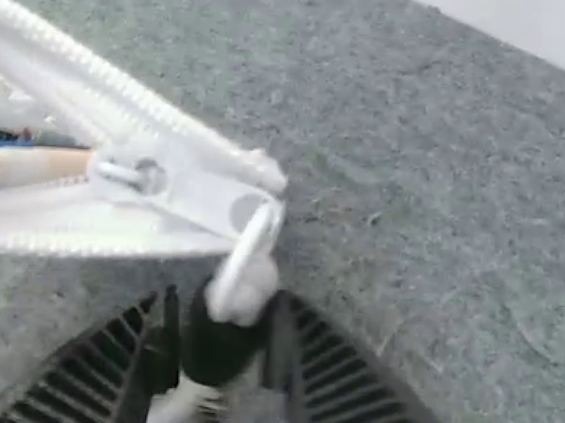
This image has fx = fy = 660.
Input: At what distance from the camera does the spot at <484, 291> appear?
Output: 280 mm
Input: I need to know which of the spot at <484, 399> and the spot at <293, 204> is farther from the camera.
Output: the spot at <293, 204>
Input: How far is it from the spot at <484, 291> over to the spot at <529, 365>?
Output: 32 mm
